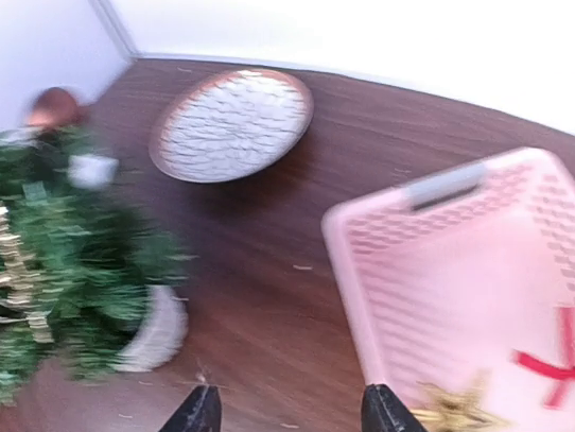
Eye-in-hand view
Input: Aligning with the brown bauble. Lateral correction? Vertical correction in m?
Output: Move 0.157 m left and 0.068 m up to align with the brown bauble.
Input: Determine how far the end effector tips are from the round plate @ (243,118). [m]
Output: My estimate: 0.421 m.
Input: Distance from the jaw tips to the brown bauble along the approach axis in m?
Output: 0.148 m from the fingertips.
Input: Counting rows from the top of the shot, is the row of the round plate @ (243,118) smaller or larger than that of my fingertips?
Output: The row number is smaller for the round plate @ (243,118).
